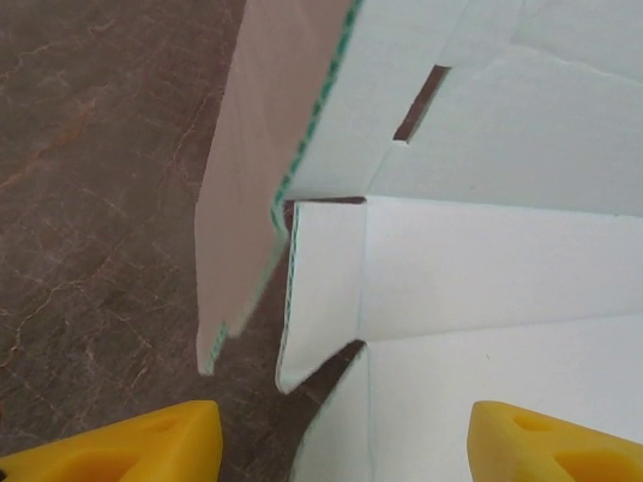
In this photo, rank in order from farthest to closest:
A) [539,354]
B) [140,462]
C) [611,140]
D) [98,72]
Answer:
[98,72], [539,354], [611,140], [140,462]

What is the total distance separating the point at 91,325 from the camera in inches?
7.08

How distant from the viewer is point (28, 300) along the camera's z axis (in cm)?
17.8

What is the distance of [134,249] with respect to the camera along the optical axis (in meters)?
0.196

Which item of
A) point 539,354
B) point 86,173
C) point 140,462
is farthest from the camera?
point 86,173

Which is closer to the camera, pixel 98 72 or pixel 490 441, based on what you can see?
pixel 490 441

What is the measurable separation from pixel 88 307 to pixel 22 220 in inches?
1.80

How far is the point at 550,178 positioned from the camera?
0.462 ft

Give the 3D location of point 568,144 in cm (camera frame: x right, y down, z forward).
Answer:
(6.9, -2.7, 13.0)

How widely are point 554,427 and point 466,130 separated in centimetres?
7.0

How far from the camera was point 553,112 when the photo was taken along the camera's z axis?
0.118 meters

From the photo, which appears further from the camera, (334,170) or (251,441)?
(251,441)

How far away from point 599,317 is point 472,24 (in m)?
0.137

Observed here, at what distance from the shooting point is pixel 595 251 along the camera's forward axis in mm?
170

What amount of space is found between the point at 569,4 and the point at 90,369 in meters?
0.183

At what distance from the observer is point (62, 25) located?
0.773 feet

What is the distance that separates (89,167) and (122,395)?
0.323ft

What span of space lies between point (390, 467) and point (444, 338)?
0.041 metres

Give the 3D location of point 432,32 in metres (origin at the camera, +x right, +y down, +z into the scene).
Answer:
(0.022, -0.041, 0.092)

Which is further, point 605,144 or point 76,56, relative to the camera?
point 76,56

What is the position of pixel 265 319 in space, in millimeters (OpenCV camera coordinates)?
(-23, 33, 197)

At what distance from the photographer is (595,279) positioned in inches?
6.81

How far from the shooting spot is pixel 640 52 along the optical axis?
108 mm
